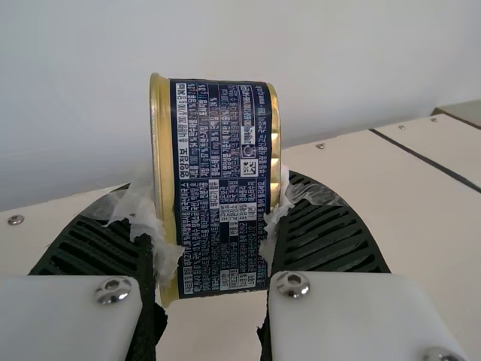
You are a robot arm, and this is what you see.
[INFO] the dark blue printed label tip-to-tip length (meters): 0.08
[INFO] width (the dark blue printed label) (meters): 0.03
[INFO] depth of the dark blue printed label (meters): 0.10
